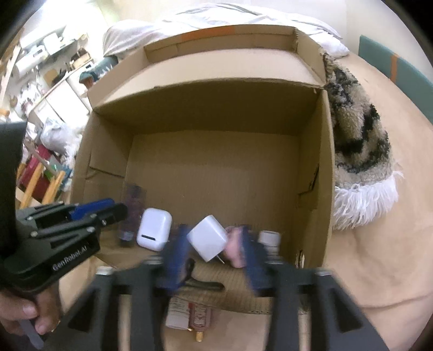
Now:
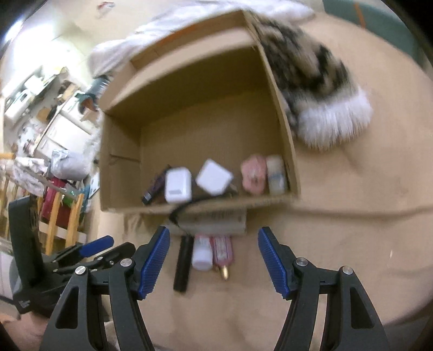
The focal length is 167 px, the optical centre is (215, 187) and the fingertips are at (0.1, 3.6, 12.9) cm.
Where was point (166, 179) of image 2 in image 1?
[143, 218]
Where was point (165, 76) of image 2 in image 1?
[178, 85]
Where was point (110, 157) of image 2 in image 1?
[89, 169]
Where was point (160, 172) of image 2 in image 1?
[142, 201]
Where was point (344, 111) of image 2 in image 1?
[374, 194]
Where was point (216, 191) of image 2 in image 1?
[206, 253]
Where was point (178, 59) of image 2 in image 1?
[200, 67]
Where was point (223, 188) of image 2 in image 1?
[214, 253]
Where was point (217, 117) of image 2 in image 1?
[228, 155]
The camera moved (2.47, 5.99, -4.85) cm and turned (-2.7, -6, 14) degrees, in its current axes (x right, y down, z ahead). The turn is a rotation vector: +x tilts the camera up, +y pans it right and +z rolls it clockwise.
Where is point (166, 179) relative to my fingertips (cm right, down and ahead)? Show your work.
Match in image 1: (143, 218)
Lens distortion: small
Corrected for the turn = (143, 218) rotated by (2.7, 6, -14) degrees = (171, 223)
Shift in y = 223 − 179 = 44 px
Pixels from centre = 223 − 187 = 36 px
Depth = (focal length × move down − pixels from centre × move ahead) / shift = (167 × 5.99 − 36 × (-4.85)) / 44 = (1000.33 − (-174.6)) / 44 = 1174.93 / 44 = 26.7 cm
Right of the camera = (x − centre x) × depth / focal length = (166 − 215) × 26.7 / 167 = -7.8 cm
Down from the camera = (y − centre y) × depth / focal length = (179 − 187) × 26.7 / 167 = -1.3 cm
Offset = (right, down, depth) − fingertips = (-7.8, -1.3, 26.7) − (0.1, 3.6, 12.9) = (-7.9, -4.9, 13.8) cm
Between the fingers? no
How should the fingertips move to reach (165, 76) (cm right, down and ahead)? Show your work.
Match in image 1: (178, 85)
Lens distortion: too large to triangulate
Depth ≈ 18.4 cm
Right of the camera ≈ -6.8 cm
Down from the camera ≈ -15.3 cm
Offset = (right, down, depth) − fingertips = (-6.8, -15.3, 18.4) − (0.1, 3.6, 12.9) = (-6.9, -18.9, 5.5) cm
Between the fingers? no
